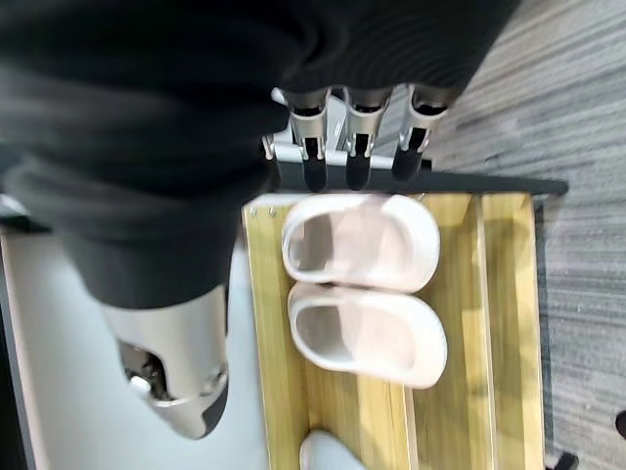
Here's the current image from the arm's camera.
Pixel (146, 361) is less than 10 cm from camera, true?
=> Yes
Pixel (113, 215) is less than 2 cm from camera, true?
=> No
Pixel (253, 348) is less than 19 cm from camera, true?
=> No
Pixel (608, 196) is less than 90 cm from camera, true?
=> Yes
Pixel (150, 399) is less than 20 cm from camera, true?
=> Yes
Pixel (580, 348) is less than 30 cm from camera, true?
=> No
